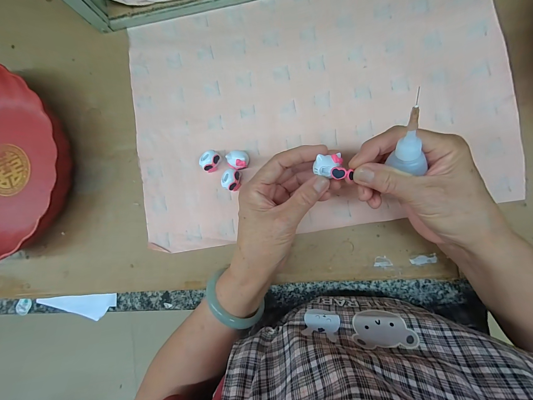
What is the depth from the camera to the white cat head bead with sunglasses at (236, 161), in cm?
28.0
